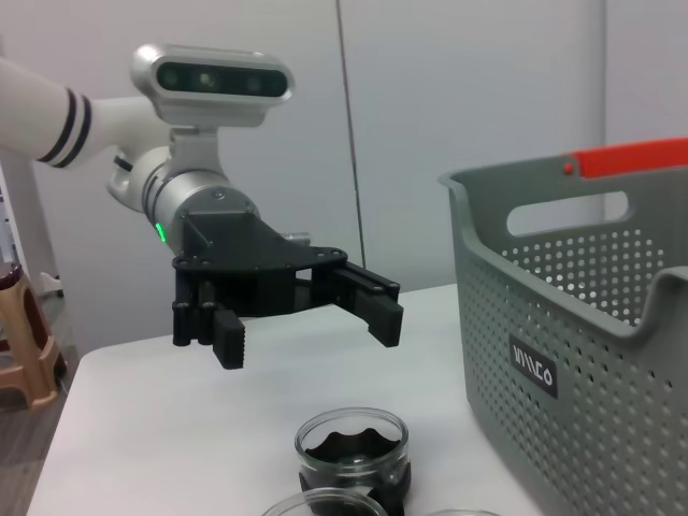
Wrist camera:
How far away does the teacup at (354, 445) sit from the point where this was shot?
A) 1951 millimeters
B) 459 millimeters
C) 223 millimeters
D) 946 millimeters
B)
what depth is point (102, 82) at
A) 444 millimeters
B) 255 millimeters
C) 772 millimeters
D) 147 millimeters
C)
So how much further back is point (393, 133) than point (648, 168), then?
A) 155 millimeters
B) 86 millimeters
C) 280 millimeters
D) 48 millimeters
C)
So how far away from us is point (382, 183) in this picture?
A) 860 millimeters
B) 416 millimeters
C) 201 millimeters
A)
Does point (670, 246) fall at a range of less than 1000 millimeters from the camera?
A) No
B) Yes
B)
